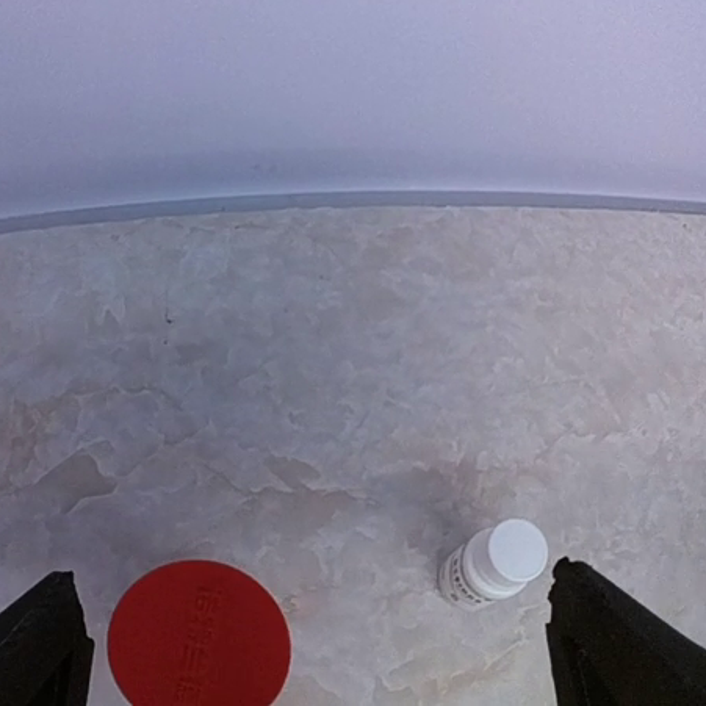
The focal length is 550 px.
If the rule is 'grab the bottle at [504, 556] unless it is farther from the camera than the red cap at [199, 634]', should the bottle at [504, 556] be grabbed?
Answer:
No.
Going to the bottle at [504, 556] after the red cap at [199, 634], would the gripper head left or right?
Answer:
Right.
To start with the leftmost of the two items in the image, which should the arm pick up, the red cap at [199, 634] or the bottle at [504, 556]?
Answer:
The red cap.
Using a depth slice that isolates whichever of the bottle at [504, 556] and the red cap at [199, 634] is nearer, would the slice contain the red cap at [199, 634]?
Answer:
Yes.
